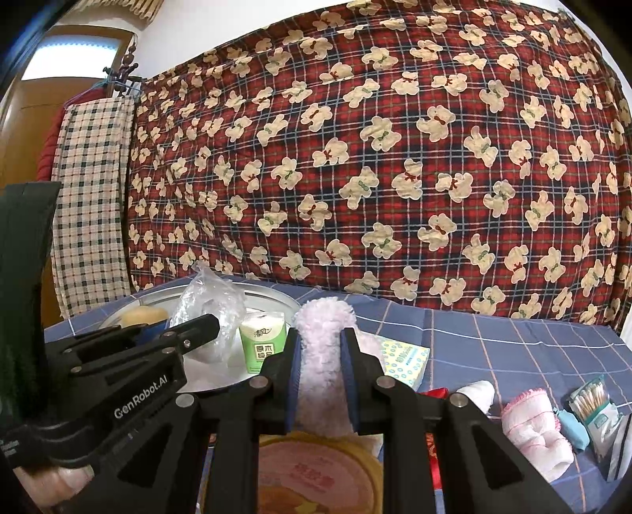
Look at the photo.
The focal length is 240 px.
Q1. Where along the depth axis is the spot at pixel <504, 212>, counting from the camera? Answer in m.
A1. About 0.352m.

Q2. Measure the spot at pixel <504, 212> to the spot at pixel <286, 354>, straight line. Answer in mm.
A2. The distance is about 471mm.

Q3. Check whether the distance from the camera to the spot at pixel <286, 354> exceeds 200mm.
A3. no

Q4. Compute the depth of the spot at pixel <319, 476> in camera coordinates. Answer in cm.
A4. Its depth is about 9.9cm.

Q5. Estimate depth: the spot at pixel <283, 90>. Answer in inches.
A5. Roughly 17.9in.

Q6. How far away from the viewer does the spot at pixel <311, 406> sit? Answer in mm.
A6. Maybe 105mm.

